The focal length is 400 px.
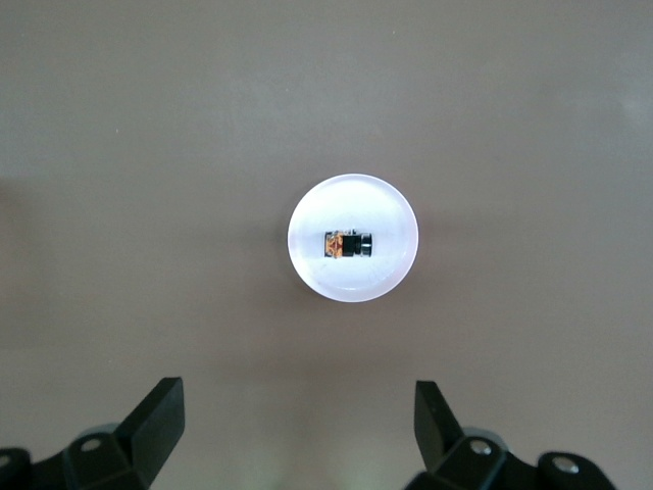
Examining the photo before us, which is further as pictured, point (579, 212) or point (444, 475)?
point (579, 212)

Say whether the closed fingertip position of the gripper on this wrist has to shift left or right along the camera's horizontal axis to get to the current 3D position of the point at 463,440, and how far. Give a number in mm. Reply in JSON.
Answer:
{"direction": "right", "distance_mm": 48}

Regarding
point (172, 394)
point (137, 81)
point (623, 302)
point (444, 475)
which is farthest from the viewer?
point (623, 302)

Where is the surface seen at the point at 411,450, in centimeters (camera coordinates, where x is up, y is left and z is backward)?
(-33.8, -13.7, -65.1)

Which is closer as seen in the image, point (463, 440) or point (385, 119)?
point (463, 440)

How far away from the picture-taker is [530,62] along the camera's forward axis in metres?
0.529

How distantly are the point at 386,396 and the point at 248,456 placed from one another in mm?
251

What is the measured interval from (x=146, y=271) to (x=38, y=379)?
0.847 feet

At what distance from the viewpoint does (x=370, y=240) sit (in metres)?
0.551

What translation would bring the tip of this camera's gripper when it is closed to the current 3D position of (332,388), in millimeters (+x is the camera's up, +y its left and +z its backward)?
(-165, -16, -462)

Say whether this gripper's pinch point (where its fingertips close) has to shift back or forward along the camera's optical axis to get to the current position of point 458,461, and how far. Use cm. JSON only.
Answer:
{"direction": "back", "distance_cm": 6.4}

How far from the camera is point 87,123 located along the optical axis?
53.7 cm

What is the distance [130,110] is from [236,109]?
0.145 m

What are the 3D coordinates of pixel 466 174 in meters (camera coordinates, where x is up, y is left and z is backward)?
(0.103, -0.196, -0.559)

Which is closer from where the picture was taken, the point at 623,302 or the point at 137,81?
the point at 137,81

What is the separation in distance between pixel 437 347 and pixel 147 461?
55.0 cm

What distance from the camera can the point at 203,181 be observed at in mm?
556

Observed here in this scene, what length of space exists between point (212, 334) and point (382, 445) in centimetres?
33.2

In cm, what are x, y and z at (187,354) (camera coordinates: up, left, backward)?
(-16.8, 22.0, -61.1)

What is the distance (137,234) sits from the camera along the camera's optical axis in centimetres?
57.0

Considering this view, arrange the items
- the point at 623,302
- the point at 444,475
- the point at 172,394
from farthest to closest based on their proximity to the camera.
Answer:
the point at 623,302, the point at 172,394, the point at 444,475

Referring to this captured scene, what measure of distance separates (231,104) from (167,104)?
86 mm

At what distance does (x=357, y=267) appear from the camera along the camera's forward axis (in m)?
0.584

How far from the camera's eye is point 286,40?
1.701 ft

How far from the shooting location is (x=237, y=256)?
0.580m

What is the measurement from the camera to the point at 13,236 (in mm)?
568

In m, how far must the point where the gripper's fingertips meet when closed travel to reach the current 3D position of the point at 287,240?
0.422
